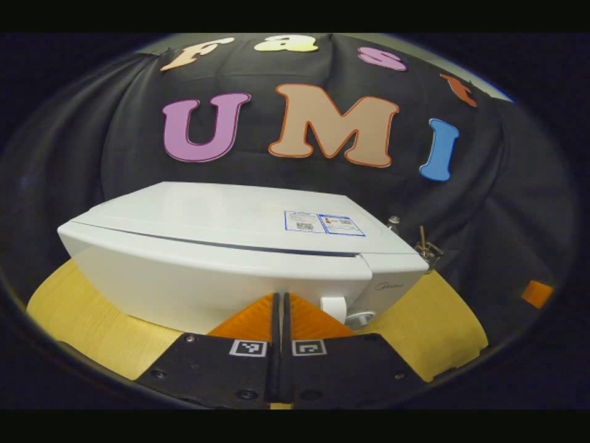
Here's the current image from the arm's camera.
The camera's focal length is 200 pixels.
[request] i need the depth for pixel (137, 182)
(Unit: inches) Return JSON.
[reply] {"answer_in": 20.6}
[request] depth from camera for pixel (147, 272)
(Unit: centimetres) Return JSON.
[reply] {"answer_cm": 12.1}
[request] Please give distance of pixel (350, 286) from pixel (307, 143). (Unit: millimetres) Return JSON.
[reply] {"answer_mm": 463}
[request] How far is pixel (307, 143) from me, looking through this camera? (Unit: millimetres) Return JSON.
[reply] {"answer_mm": 497}
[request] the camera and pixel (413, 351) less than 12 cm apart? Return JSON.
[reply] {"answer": false}
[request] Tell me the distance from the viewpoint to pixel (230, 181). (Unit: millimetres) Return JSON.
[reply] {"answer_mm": 547}
